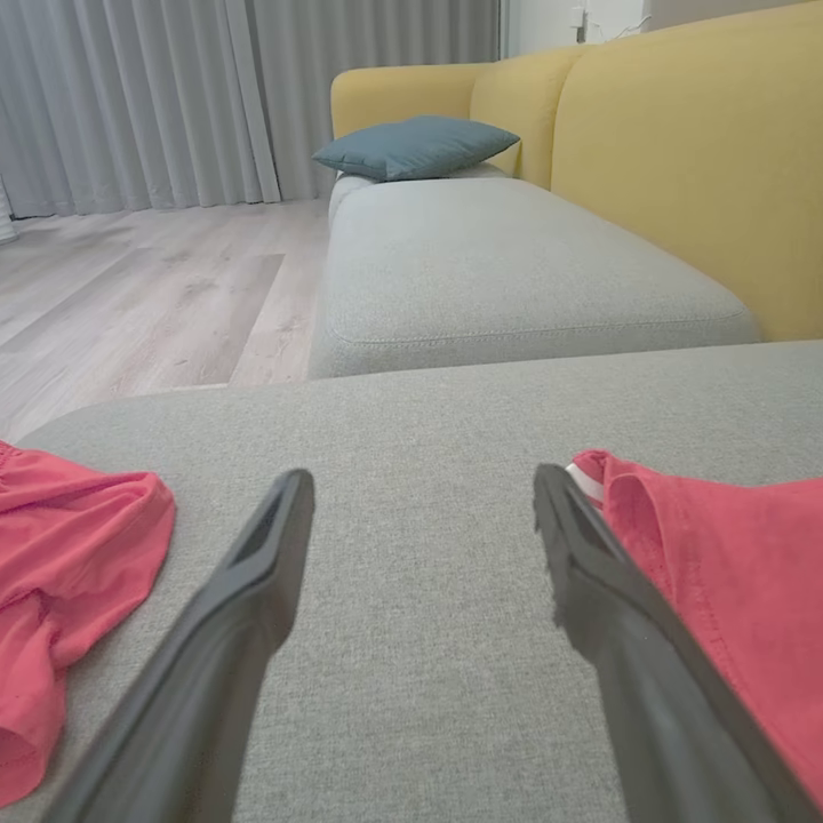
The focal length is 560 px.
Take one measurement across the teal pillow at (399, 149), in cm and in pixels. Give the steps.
Actual size ~ 64.1 cm
Edges: (315, 159), (517, 137)
Size in pixels = sqrt((517 - 315)**2 + (159 - 137)**2) = 203 px
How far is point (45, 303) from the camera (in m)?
1.901
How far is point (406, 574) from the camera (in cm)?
26.7
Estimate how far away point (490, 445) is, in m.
0.356
